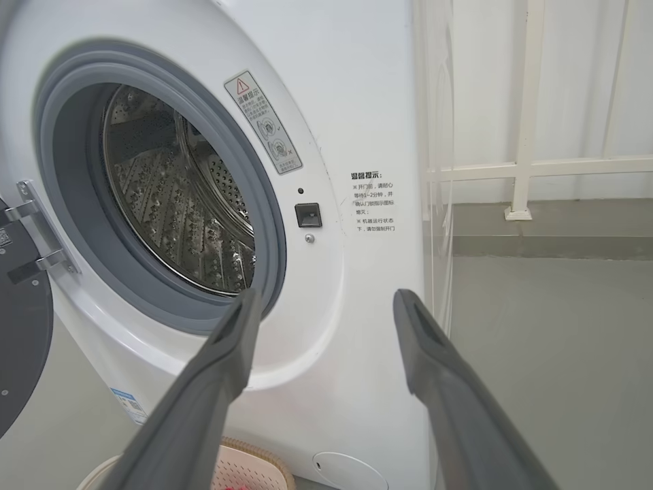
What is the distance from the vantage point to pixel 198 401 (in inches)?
2.52

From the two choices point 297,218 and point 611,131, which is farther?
point 611,131

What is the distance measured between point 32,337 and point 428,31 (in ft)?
1.782

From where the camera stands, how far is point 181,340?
438 mm

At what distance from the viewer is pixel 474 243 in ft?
3.040

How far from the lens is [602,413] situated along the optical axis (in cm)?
51.8

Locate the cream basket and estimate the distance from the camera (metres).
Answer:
(249,469), 0.425 metres

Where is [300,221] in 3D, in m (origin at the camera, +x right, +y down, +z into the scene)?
(-0.022, -0.020, 0.278)

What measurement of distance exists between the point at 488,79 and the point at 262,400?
883 mm

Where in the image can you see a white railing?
[528,116]

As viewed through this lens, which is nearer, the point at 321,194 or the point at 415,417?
the point at 321,194

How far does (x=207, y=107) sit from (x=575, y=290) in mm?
882

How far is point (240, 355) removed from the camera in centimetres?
7.8

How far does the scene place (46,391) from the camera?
768 mm

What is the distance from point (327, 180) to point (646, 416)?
63.1 centimetres

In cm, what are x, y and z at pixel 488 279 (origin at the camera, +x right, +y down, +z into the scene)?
(42.1, 9.0, 87.7)

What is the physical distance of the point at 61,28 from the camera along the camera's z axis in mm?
265

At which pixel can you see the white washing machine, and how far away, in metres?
[358,89], 0.200 metres

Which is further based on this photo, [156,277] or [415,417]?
[156,277]

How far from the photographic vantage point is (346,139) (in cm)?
21.6
